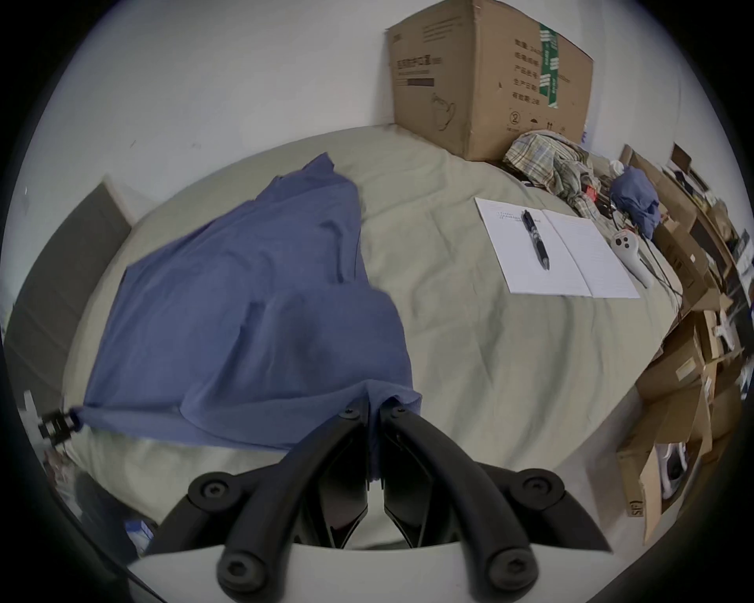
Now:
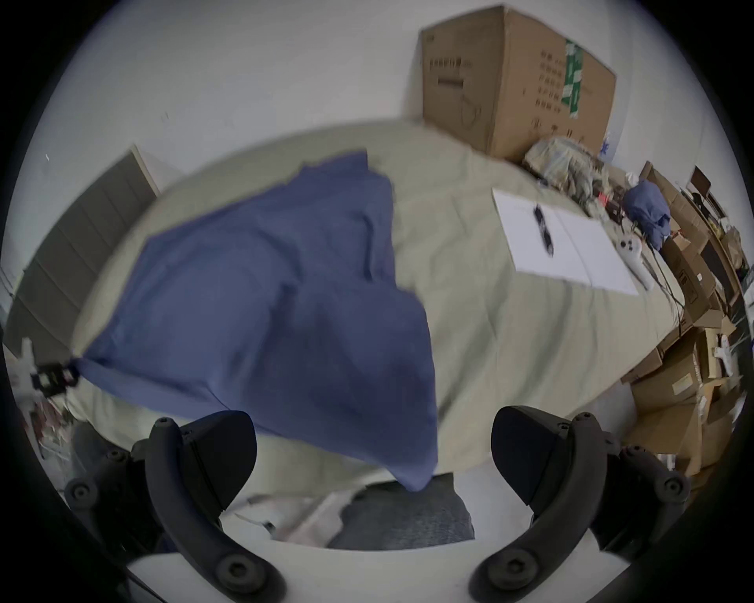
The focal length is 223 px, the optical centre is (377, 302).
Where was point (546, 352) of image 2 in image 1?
[549, 388]
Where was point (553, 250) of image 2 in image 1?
[549, 261]
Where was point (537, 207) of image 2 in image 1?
[526, 213]
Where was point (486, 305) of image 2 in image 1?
[480, 343]
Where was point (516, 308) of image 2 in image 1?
[514, 341]
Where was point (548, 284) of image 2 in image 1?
[546, 305]
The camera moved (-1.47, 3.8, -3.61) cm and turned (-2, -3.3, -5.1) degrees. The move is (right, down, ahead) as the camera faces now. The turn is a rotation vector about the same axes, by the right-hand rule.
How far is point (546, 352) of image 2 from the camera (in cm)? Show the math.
In image 1: (549, 388)
Lens distortion: too large to triangulate
Estimated depth: about 19.0 cm
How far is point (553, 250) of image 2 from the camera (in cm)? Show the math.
In image 1: (549, 261)
Lens distortion: too large to triangulate
Estimated depth: about 27.5 cm
